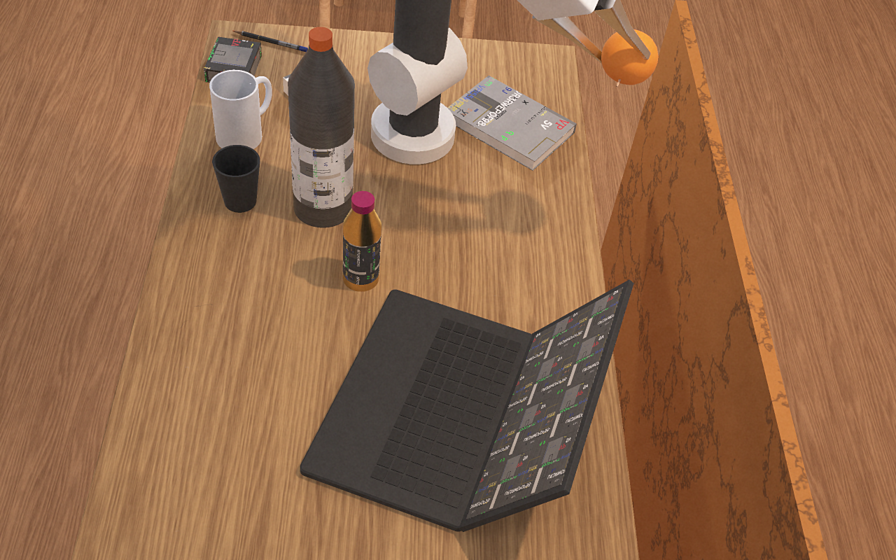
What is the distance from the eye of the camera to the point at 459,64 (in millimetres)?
1515

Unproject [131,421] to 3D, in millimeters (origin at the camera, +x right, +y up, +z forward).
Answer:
(-391, -174, 1251)

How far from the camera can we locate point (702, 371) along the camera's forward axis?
58.89 inches

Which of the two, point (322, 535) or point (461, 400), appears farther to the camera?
point (461, 400)

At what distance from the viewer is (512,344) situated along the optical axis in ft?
4.46

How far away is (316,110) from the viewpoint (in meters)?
1.32

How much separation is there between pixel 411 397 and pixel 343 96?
40.1 cm

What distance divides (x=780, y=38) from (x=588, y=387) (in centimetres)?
237.2

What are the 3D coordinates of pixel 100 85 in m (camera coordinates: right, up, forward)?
(-0.945, 0.528, 2.752)

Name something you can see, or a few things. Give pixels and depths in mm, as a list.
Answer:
- bottle [361,243]: 1338 mm
- cup [241,186]: 1442 mm

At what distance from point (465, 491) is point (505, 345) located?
0.23 meters

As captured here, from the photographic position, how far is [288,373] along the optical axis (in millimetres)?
1316

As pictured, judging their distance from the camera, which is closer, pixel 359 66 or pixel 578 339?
pixel 578 339

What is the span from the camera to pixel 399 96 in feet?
4.92

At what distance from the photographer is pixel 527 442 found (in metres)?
1.18

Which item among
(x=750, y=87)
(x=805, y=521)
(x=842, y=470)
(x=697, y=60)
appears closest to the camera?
(x=805, y=521)

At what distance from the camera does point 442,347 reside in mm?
1347

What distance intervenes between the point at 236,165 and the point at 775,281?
1515mm
